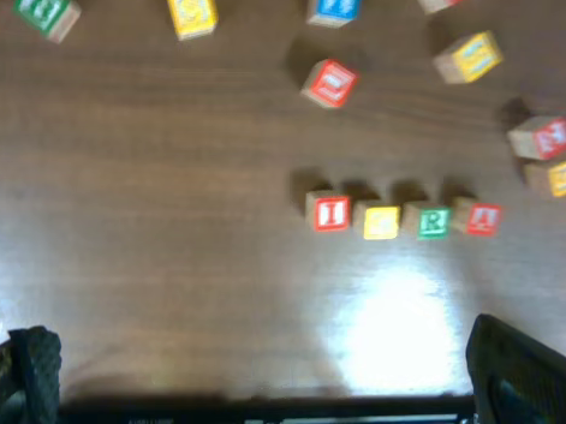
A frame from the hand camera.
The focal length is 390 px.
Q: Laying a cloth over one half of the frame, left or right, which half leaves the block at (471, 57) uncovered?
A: left
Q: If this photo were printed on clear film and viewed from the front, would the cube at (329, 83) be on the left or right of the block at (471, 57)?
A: left
